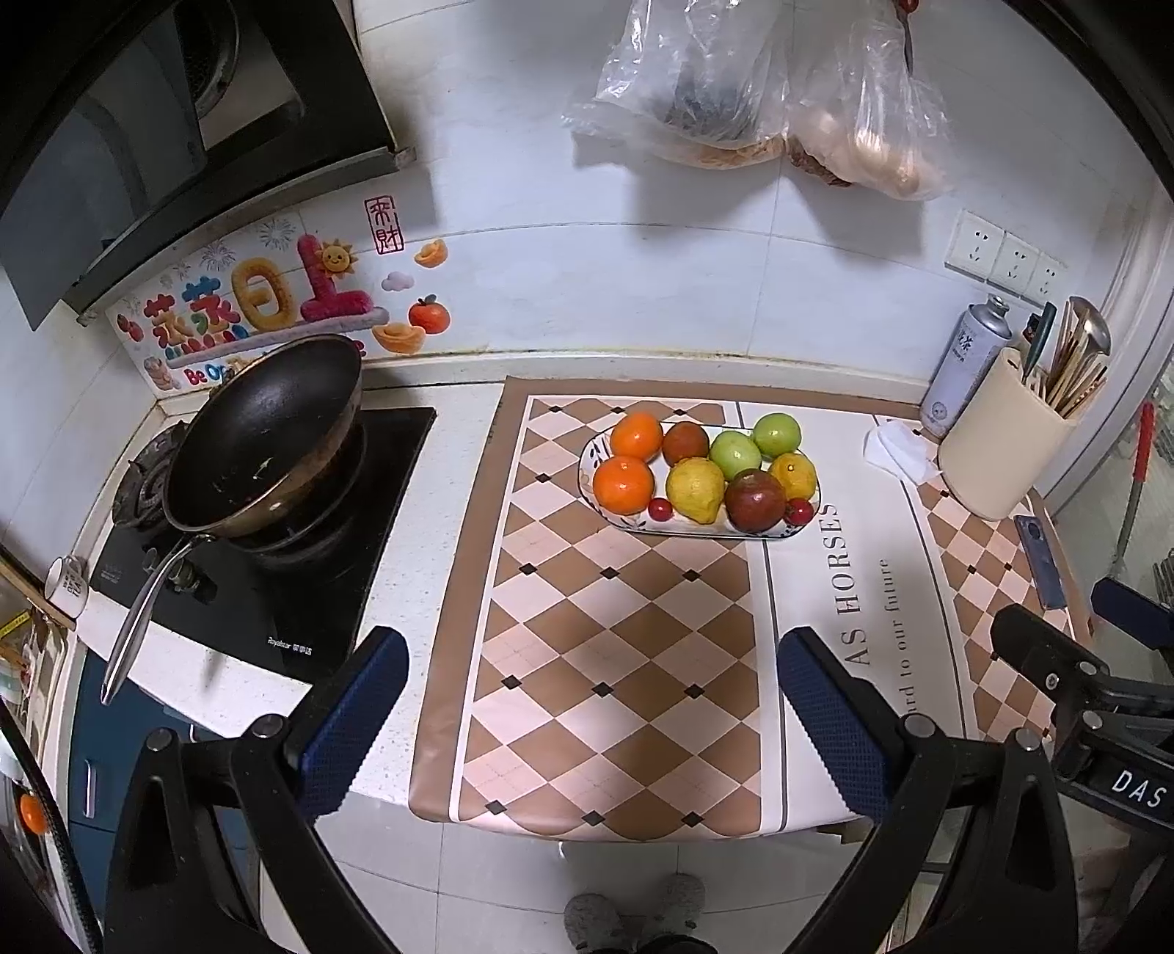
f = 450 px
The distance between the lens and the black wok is 0.505m.
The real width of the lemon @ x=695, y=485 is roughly 0.059m.
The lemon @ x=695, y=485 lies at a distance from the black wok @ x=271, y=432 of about 0.555m.
